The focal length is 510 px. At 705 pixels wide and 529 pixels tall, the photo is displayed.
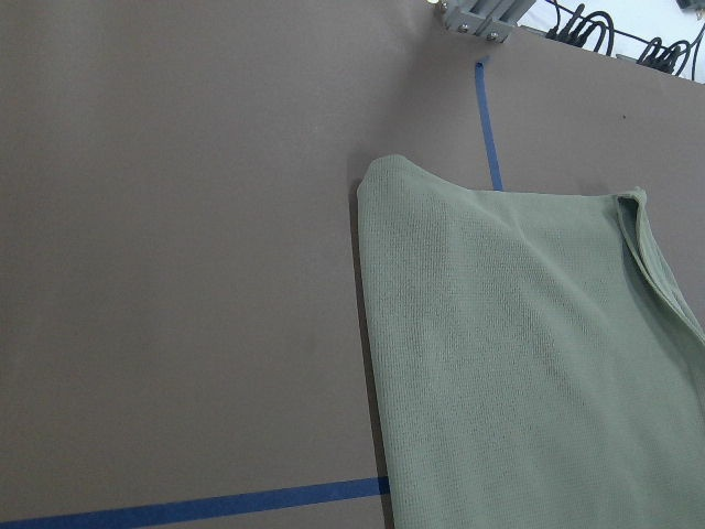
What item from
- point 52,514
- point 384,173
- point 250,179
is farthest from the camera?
point 384,173

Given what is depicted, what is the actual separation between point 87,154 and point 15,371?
12.9 cm

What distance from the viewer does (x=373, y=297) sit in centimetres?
34.6

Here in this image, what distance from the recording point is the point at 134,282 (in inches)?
11.51

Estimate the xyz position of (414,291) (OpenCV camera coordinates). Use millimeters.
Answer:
(43, 17, 359)

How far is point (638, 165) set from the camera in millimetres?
516

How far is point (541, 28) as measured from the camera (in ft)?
2.161

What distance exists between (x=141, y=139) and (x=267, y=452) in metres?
0.205

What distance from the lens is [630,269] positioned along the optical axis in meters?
0.457

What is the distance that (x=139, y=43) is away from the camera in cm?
34.1

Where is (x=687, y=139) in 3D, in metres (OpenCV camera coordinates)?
(0.372, -0.142, 0.566)

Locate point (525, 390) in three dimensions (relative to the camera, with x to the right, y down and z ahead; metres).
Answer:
(0.125, 0.089, 0.372)

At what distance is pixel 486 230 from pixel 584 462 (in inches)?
7.24

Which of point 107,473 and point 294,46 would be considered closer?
point 107,473

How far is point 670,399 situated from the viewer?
426 millimetres

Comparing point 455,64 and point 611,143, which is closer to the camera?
point 455,64

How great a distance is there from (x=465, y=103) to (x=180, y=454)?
353 mm

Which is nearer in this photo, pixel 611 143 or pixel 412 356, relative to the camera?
pixel 412 356

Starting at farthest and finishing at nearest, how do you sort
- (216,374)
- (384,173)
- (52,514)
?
(384,173) → (216,374) → (52,514)

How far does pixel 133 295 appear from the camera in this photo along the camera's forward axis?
0.290m

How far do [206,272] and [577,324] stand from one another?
0.955 feet

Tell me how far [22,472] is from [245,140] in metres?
0.229

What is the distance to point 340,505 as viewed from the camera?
0.971 ft
